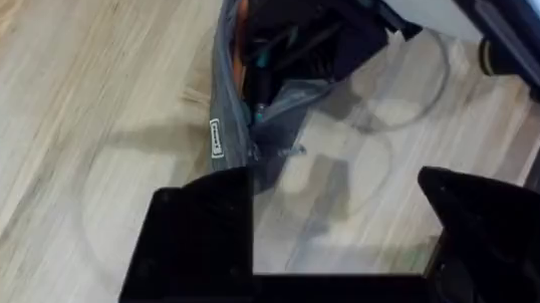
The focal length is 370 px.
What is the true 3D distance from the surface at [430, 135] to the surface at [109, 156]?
0.356m
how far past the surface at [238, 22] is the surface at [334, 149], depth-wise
0.108m
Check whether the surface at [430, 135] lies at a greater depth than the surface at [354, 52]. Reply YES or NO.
YES
